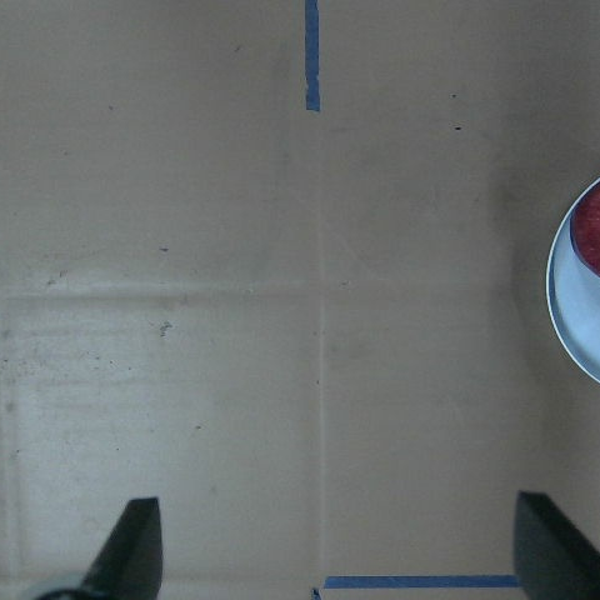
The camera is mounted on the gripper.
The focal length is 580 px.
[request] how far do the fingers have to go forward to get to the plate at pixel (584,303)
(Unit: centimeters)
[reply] 27.4
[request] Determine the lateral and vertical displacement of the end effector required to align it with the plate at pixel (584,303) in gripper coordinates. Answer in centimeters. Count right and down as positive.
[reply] [+20.2, -2.9]
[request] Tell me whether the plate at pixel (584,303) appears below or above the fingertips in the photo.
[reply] above
